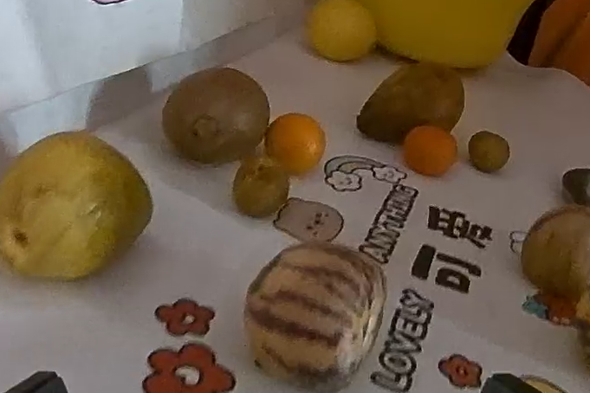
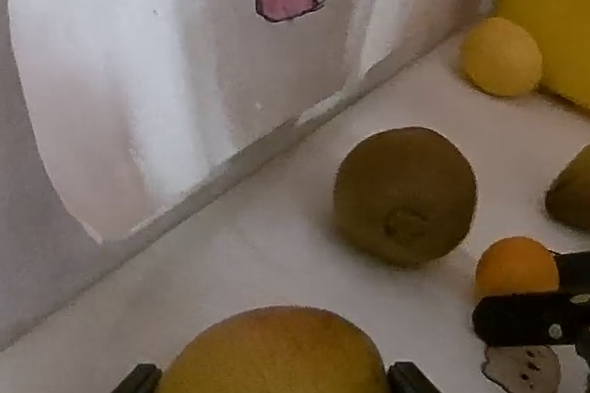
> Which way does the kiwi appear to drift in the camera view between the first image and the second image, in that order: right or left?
Right.
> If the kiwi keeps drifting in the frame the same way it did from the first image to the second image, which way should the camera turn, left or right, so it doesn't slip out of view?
Right.
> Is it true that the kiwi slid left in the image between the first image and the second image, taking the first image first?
No.
